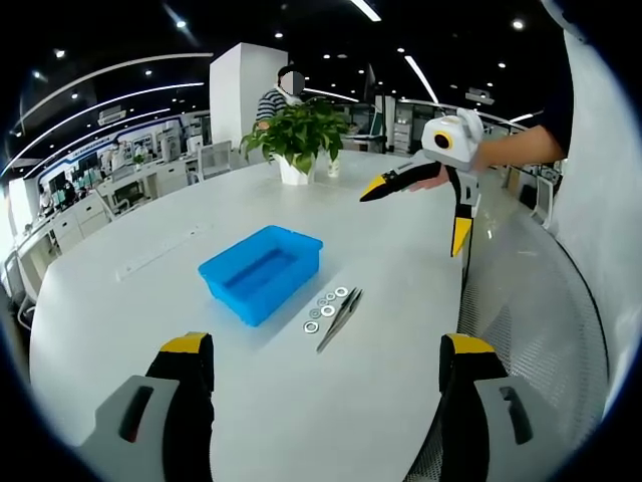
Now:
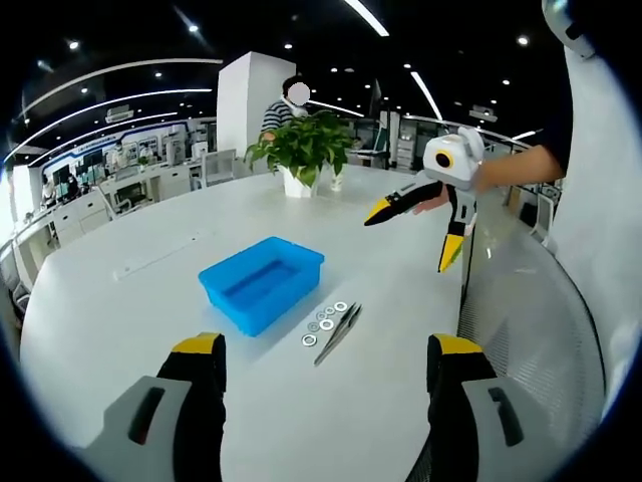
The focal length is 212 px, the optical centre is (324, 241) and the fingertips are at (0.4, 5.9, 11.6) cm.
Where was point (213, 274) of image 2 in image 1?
[212, 267]
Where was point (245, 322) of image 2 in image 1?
[246, 313]
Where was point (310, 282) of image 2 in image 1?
[309, 269]
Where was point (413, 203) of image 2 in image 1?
[411, 182]
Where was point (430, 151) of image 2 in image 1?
[429, 132]
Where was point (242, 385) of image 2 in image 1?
[244, 375]
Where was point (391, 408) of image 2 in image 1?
[395, 395]
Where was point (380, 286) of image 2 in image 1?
[381, 270]
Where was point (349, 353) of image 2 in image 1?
[352, 340]
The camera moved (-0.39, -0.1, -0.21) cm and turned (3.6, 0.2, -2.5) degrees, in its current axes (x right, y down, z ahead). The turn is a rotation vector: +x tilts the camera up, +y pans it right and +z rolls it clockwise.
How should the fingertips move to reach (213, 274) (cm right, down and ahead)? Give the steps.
Same point in image 1: (212, 267)
Lens distortion: too large to triangulate
Estimated depth ≈ 29.5 cm
Right of the camera ≈ -17.4 cm
Down from the camera ≈ 5.1 cm
Offset = (right, down, depth) - fingertips = (-17.4, 5.1, 29.5) - (0.4, 5.9, 11.6) = (-17.8, -0.8, 17.9) cm
Between the fingers? no
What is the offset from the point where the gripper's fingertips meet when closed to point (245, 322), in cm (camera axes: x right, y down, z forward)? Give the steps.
Same point in image 1: (246, 313)
Lens distortion: small
With the camera's turn undone = (246, 313) rotated by (-3.6, -0.2, 2.5) degrees = (240, 325)
Shift in x = 240 - 245 = -5 px, too small to triangulate
Estimated depth ≈ 22.8 cm
Right of the camera ≈ -9.5 cm
Down from the camera ≈ 9.7 cm
Offset = (right, down, depth) - fingertips = (-9.5, 9.7, 22.8) - (0.4, 5.9, 11.6) = (-9.9, 3.8, 11.2) cm
Between the fingers? no
